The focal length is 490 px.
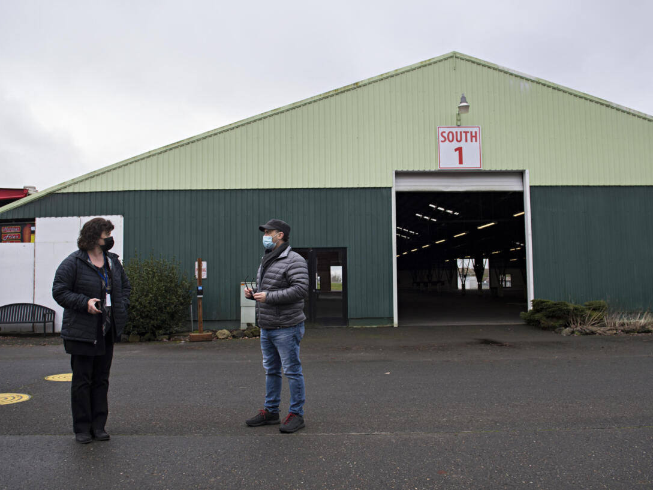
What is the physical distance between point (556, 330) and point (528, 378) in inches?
263

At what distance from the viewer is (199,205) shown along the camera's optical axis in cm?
1427

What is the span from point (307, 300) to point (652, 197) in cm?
1077

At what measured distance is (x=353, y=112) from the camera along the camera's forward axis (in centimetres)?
1448

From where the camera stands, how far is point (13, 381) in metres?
6.91

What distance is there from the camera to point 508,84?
48.0 feet

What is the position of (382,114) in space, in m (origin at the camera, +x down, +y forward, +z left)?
(-3.82, 14.47, -1.65)

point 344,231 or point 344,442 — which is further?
point 344,231

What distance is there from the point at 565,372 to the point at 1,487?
689 centimetres

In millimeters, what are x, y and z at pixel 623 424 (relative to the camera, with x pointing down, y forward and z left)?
(1652, 4533, -2741)

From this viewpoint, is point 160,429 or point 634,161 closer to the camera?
point 160,429

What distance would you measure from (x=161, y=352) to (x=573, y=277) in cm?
1147

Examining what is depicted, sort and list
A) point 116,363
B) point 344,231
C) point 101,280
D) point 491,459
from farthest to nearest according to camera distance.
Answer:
point 344,231 → point 116,363 → point 101,280 → point 491,459

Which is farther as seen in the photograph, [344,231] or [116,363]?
[344,231]

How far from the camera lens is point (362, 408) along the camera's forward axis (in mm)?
5256

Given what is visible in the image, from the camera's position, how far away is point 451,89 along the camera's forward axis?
572 inches

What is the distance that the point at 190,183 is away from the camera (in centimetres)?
1425

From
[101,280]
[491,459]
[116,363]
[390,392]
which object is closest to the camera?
[491,459]

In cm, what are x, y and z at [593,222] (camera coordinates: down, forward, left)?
(-66, 1454, -788)

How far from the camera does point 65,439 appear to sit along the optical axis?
423 centimetres

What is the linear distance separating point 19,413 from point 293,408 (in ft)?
9.59

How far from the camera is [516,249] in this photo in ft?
121

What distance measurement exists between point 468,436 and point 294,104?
1188 cm
